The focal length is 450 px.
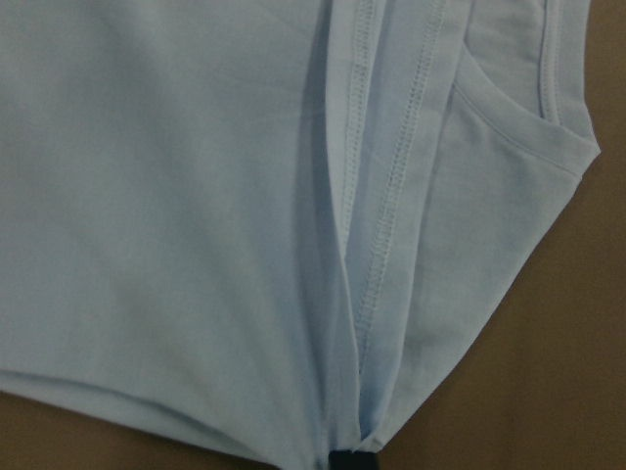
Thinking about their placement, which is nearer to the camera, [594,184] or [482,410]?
[482,410]

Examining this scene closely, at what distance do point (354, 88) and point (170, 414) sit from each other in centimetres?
15.3

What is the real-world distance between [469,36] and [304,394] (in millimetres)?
179

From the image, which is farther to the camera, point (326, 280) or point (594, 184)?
point (594, 184)

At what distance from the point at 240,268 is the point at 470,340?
3.97 inches

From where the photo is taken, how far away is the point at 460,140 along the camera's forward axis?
206mm

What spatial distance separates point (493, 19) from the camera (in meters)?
0.22

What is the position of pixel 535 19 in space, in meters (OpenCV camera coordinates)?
(0.109, -0.106, 0.223)

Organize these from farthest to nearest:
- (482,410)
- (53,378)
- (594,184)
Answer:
(594,184) > (482,410) > (53,378)

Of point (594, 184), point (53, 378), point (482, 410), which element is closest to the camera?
point (53, 378)

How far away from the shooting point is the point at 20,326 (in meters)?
0.17

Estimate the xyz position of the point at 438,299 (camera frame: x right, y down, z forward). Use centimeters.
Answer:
(5.3, 2.8, 19.1)

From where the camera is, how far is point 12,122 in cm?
17.6

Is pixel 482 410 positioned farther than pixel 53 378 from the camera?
Yes

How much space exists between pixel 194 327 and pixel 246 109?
0.09m

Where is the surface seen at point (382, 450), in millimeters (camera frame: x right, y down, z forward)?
(27, 85, 178)

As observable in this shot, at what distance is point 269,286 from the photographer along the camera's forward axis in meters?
0.18

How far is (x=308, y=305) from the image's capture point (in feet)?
0.59

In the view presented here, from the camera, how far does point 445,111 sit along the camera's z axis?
20.7 cm

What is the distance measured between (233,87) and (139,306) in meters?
0.10

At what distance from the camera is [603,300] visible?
0.20 metres

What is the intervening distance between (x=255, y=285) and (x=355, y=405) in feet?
0.19

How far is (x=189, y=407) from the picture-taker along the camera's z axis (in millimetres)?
167
